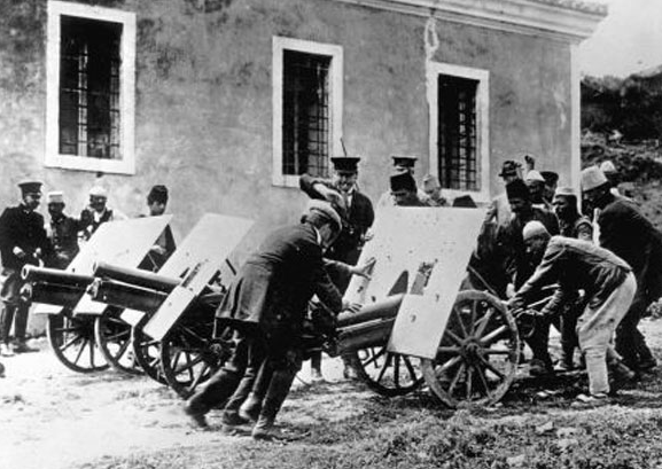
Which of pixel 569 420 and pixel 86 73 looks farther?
pixel 86 73

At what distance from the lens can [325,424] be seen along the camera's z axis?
19.9 ft

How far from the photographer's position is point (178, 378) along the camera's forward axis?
8.18 metres

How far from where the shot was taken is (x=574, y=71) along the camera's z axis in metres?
14.4

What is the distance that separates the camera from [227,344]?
6652 millimetres

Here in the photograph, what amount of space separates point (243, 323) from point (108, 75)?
20.5 feet

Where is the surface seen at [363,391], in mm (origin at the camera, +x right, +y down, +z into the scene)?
(269, 1314, 7319)

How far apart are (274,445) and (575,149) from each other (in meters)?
10.3

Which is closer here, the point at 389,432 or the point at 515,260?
the point at 389,432

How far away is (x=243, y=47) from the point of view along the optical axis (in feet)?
37.8

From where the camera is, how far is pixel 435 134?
514 inches

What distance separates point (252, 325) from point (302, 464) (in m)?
1.08

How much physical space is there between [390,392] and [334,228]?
6.15ft

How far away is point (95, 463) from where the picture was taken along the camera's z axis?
508 cm

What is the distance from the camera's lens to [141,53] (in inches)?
427

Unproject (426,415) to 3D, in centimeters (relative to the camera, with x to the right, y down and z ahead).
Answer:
(68, 129, 624)

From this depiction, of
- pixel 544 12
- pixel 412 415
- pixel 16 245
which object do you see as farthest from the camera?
pixel 544 12

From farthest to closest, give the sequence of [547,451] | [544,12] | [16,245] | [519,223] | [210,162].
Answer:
[544,12], [210,162], [16,245], [519,223], [547,451]

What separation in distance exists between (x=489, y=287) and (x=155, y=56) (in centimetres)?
565

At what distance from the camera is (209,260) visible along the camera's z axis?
6.88 m

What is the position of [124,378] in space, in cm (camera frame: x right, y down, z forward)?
(-188, 131, 796)

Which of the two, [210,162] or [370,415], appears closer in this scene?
[370,415]

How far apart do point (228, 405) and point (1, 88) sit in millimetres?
5854
